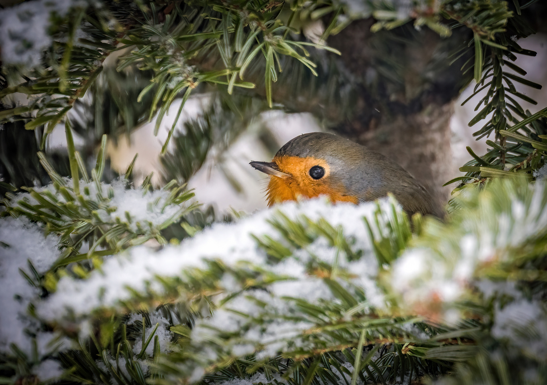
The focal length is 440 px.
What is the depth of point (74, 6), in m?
0.077
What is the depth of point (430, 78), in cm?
14.3
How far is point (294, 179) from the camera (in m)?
0.153
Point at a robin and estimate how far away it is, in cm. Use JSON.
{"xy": [341, 174], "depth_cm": 15.4}
